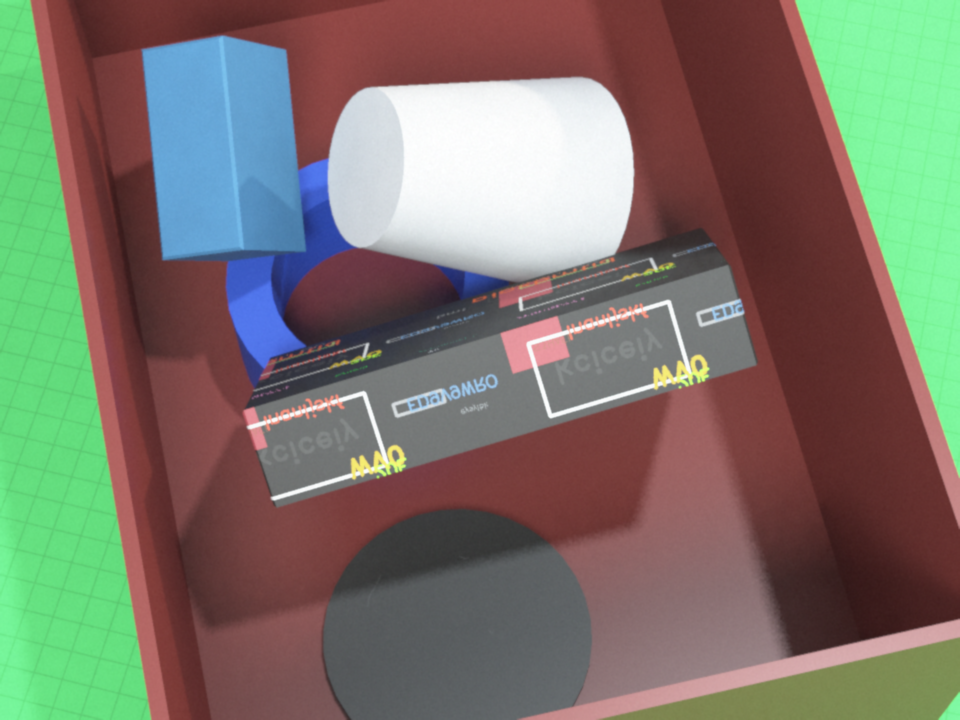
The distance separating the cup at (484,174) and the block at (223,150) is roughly 10 centimeters.
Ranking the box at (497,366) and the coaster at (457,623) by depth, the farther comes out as the coaster.
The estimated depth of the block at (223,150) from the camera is 77 centimeters.
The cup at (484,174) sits 75 centimeters from the camera.
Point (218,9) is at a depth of 91 centimeters.
